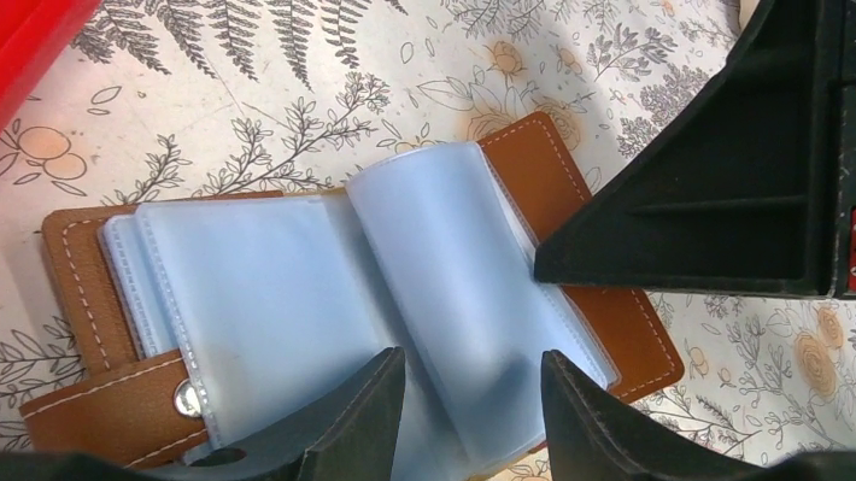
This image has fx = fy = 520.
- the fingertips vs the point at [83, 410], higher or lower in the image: Higher.
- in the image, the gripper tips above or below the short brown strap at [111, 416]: Above.
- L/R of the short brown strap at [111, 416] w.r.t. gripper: Left.
